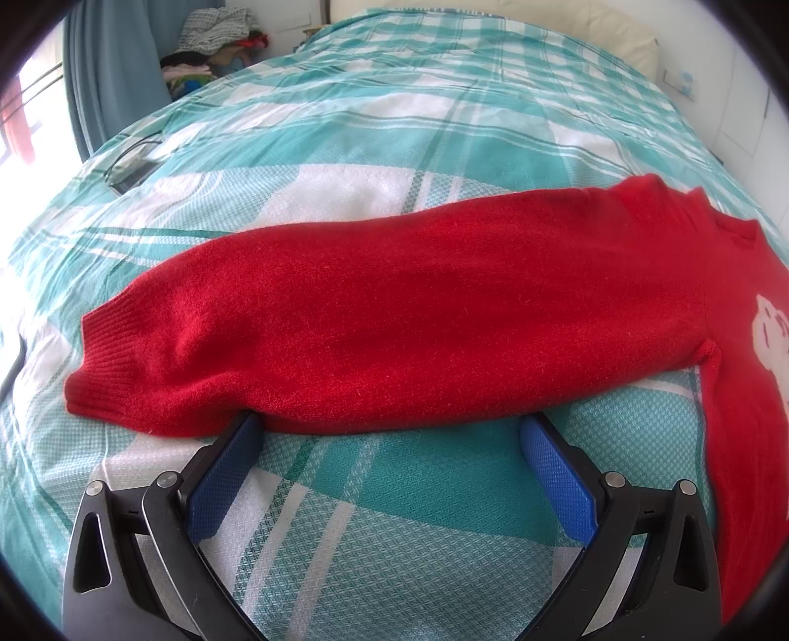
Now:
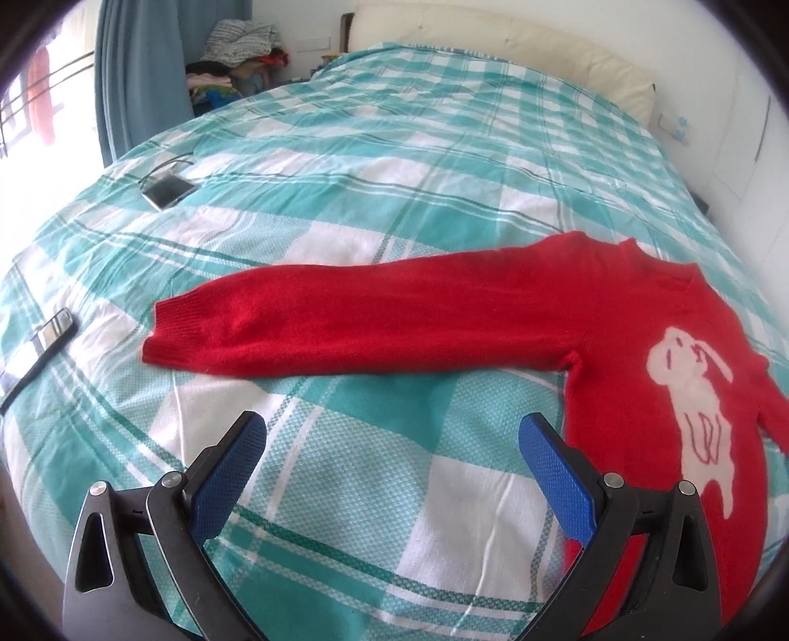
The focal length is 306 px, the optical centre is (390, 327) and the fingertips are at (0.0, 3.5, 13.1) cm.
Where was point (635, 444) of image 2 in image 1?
[762, 454]
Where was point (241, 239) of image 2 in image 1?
[199, 205]
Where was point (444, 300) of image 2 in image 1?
[533, 266]
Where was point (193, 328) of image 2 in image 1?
[125, 353]
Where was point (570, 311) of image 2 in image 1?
[684, 278]
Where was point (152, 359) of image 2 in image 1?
[76, 409]
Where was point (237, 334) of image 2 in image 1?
[184, 361]
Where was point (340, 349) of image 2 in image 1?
[366, 389]
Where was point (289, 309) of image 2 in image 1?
[262, 312]
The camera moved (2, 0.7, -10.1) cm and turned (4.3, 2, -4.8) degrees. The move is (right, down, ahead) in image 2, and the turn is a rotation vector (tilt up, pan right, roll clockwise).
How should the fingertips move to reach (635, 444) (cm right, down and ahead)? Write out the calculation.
Same point in image 1: (762, 454)
Lens distortion: too large to triangulate
Depth ~ 15.0 cm
Right of the camera ~ 17.2 cm
Down from the camera ~ 8.2 cm
From the fingertips = (right, down, depth) - fingertips = (17.2, 8.2, 15.0) - (0.0, 3.5, 13.1) = (17.2, 4.7, 1.9) cm
If I closed now, would that point be between the fingertips? no
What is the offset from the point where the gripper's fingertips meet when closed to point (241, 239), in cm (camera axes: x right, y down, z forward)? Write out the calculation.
Same point in image 1: (199, 205)
Lens distortion: too large to triangulate
Depth ~ 26.6 cm
Right of the camera ~ -14.6 cm
Down from the camera ~ -8.6 cm
From the fingertips = (right, down, depth) - fingertips = (-14.6, -8.6, 26.6) - (0.0, 3.5, 13.1) = (-14.6, -12.1, 13.5) cm
If I closed now, would that point be between the fingertips? no
